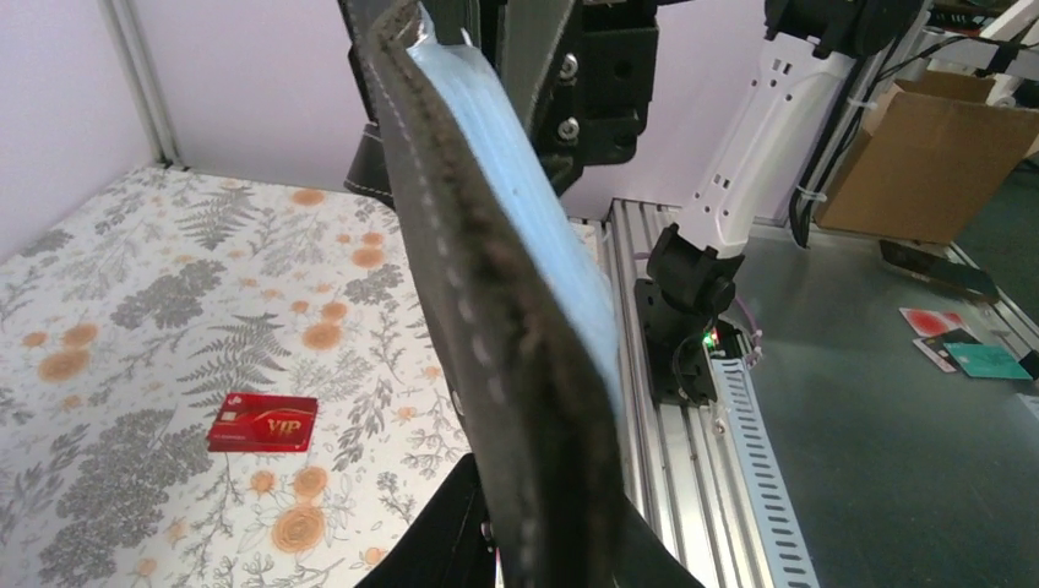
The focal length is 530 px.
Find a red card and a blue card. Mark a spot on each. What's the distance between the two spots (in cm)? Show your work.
Red card: at (265, 423), depth ≈ 49.0 cm
Blue card: at (986, 360), depth ≈ 66.9 cm
Offset in the image plane ≈ 83.3 cm
Depth offset = 66.9 − 49.0 = 17.9 cm
Straight-line distance = √(offset in the image plane² + depth offset²) = √(83.3² + 17.9²) = 85.2 cm
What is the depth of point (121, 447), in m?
0.456
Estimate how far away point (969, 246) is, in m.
0.892
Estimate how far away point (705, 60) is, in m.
0.729
